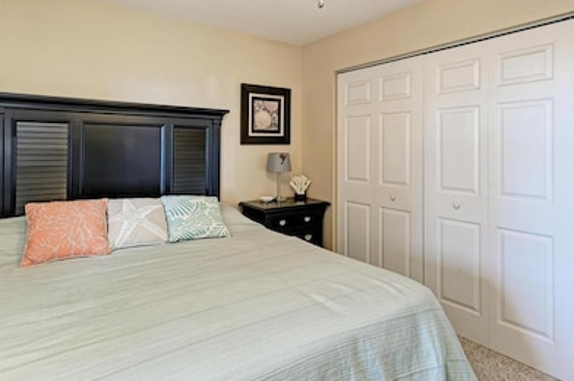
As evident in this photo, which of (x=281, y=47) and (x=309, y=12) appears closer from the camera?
(x=309, y=12)

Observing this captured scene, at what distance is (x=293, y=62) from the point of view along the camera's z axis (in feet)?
12.1

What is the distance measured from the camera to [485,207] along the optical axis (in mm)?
2498

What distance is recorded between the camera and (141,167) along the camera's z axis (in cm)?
277

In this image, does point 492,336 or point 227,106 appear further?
point 227,106

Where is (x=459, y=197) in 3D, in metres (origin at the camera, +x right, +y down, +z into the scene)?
(1.18, 0.03, 2.63)

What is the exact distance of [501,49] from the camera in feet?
7.54

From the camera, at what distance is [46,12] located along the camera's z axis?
238 cm

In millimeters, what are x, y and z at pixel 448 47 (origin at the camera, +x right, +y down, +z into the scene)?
(1135, -1013, 2548)

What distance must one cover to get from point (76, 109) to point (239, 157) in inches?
55.0

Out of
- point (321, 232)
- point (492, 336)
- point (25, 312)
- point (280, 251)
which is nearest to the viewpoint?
point (25, 312)

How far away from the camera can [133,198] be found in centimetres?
261

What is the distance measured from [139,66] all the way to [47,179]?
1.06 meters

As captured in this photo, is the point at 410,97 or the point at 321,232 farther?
the point at 321,232

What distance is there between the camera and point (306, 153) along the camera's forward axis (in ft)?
12.5

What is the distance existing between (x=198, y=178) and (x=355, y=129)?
143 cm

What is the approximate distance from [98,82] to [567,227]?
3136mm

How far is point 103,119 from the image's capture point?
2596 mm

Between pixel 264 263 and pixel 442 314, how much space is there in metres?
0.84

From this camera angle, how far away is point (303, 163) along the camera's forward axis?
3865 millimetres

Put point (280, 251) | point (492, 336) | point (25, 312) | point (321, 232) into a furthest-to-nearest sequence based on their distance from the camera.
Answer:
point (321, 232), point (492, 336), point (280, 251), point (25, 312)

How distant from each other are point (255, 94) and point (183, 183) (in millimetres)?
1100

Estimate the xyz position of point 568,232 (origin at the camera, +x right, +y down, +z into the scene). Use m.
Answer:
(1.55, 0.21, 2.15)
